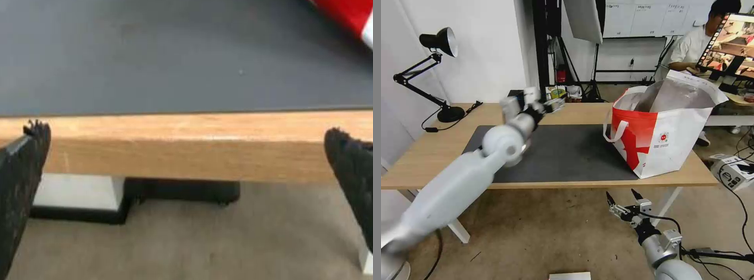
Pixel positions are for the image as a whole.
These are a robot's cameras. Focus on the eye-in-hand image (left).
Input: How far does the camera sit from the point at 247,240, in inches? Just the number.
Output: 45.0
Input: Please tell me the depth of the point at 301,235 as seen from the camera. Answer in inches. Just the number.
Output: 44.9
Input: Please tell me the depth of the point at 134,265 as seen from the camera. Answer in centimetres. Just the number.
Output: 111.5
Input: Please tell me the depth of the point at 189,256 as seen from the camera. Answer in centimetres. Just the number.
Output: 112.0
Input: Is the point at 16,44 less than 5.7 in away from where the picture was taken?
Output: No
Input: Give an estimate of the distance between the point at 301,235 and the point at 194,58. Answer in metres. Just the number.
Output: 0.990
